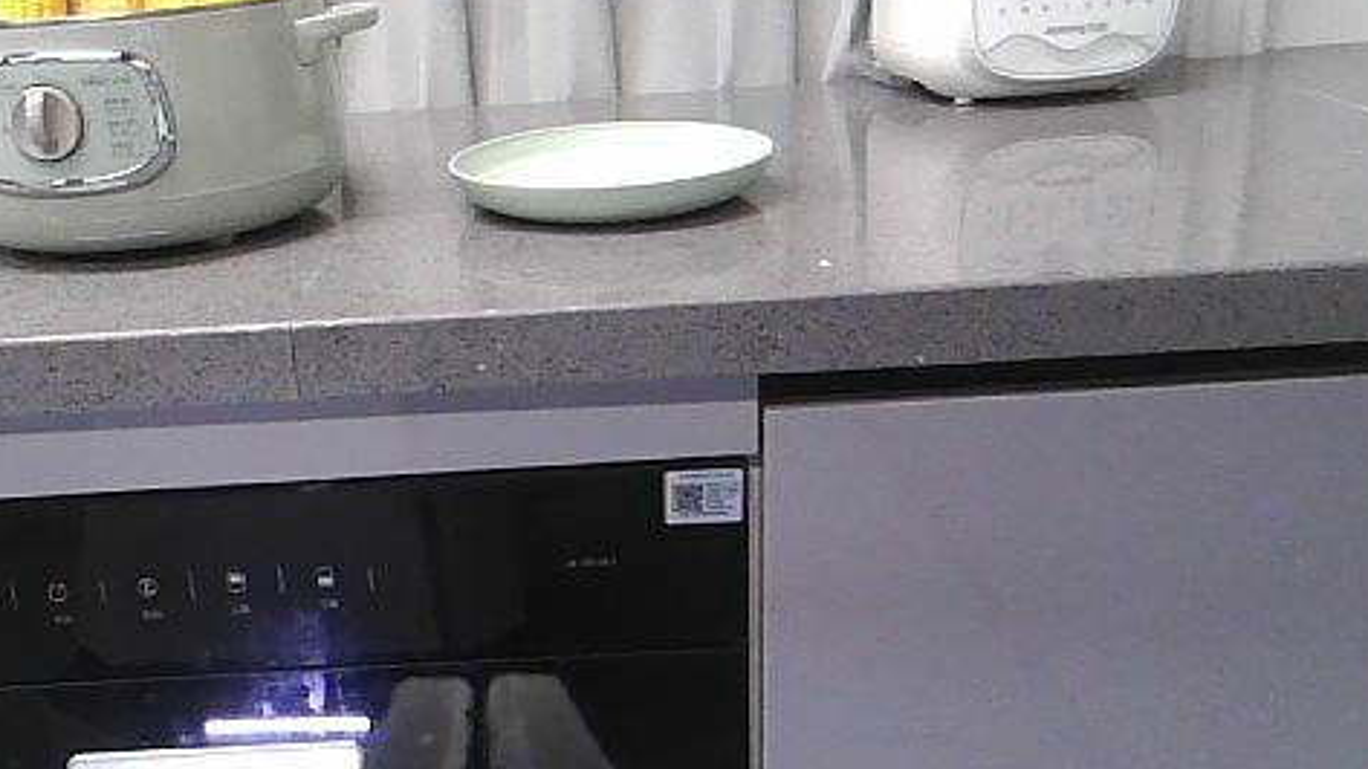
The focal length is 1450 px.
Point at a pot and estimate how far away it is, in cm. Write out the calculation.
Position in the image: (166, 125)
Opposite edges: (127, 13), (144, 246)
Apparent size = √((144 - 127)² + (246 - 13)²) = 234 px
Physical size ≈ 12.4 cm
Depth = focal length · physical size / apparent size = 1450 · 12.4 / 234 = 76.8 cm
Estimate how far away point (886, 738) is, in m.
0.785
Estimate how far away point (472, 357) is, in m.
0.694
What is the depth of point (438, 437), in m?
0.726
